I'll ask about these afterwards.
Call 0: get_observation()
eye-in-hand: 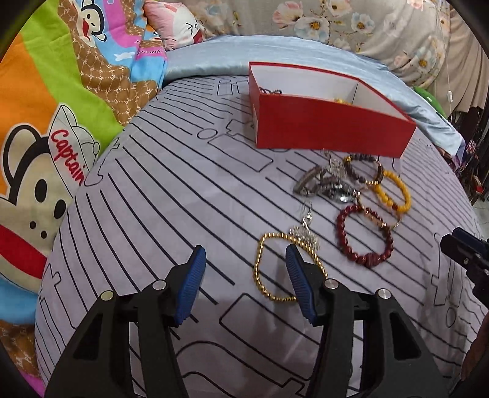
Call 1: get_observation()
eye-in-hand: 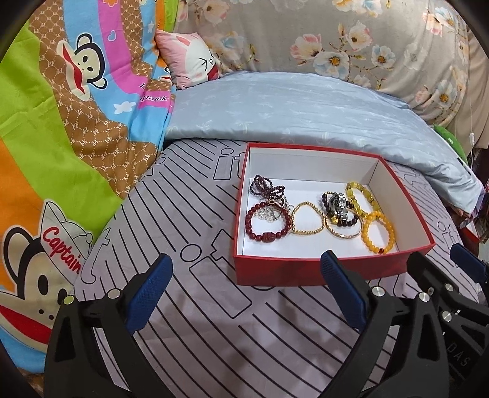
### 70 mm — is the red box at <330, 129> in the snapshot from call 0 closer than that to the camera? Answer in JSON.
{"answer": false}

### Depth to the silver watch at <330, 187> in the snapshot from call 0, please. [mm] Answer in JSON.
{"answer_mm": 161}

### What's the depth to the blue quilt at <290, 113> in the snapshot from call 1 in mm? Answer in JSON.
{"answer_mm": 446}

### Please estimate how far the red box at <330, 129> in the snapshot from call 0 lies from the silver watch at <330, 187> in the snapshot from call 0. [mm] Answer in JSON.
{"answer_mm": 71}

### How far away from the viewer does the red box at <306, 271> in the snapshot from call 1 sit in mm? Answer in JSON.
{"answer_mm": 148}

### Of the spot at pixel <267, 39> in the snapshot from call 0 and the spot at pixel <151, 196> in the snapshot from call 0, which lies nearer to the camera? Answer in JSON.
{"answer": "spot at pixel <151, 196> in the snapshot from call 0"}

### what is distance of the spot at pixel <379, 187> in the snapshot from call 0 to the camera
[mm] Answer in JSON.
{"answer_mm": 165}

